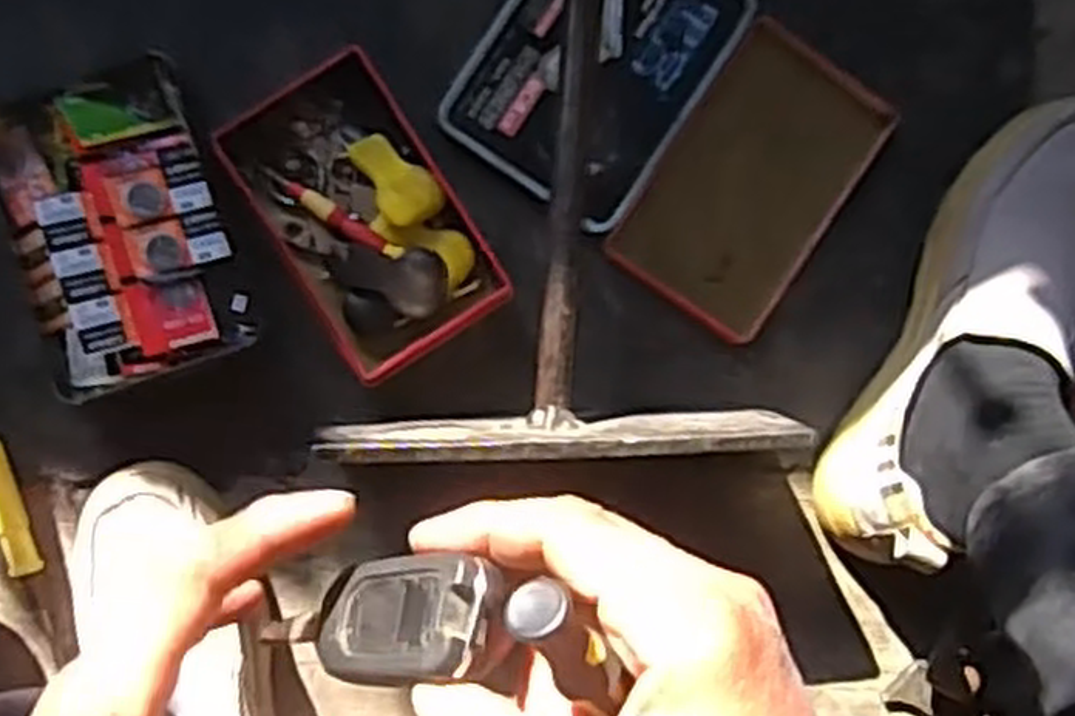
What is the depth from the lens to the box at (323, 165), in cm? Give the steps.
Edges: (287, 85), (448, 342)
Real size across the view ≈ 17.0 cm
Size in pixels = √((448 - 287)² + (342 - 85)²) = 303 px
Focal length ≈ 1170 px
Distance from the camera = focal length · real size / size in pixels = 1170 · 17.0 / 303 = 65.6 cm
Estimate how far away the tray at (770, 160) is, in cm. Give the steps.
Edges: (826, 58), (665, 300)
Real size across the view ≈ 16.9 cm
Size in pixels = √((826 - 665)² + (300 - 58)²) = 291 px
Distance from the camera = focal length · real size / size in pixels = 1170 · 16.9 / 291 = 67.9 cm
